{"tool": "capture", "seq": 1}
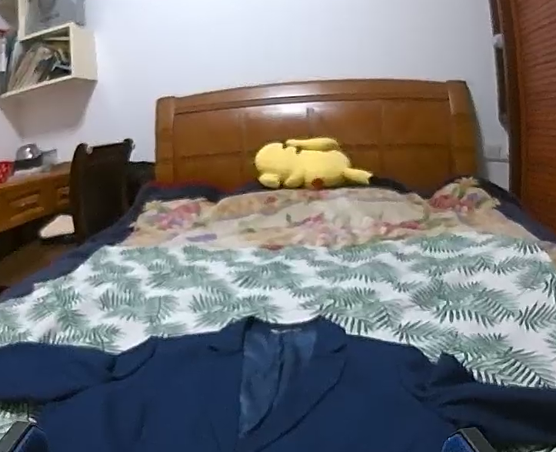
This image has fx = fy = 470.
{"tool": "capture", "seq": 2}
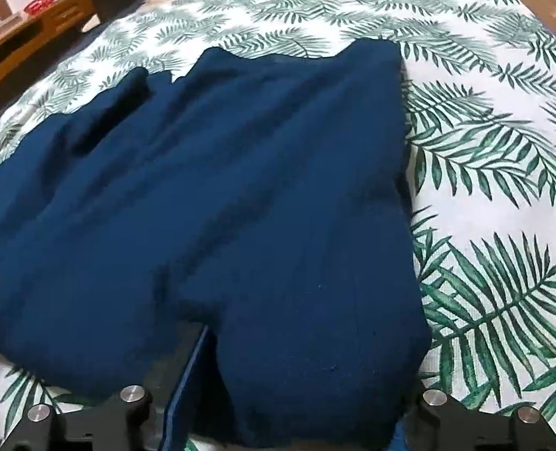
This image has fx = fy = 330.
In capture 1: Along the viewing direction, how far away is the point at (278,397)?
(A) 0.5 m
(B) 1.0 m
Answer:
A
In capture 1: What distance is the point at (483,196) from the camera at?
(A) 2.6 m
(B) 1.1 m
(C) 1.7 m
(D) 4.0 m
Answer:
C
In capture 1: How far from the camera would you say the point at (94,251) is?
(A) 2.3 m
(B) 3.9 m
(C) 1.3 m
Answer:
C
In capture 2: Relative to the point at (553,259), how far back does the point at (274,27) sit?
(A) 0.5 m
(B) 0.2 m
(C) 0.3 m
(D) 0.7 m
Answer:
C
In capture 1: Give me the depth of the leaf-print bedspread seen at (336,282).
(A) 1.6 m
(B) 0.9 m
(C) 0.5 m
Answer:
B
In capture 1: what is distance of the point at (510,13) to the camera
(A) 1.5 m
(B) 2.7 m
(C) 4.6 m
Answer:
A
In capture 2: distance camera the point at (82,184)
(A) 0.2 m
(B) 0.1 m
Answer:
A
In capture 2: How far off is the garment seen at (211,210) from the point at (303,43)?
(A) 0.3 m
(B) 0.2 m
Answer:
A
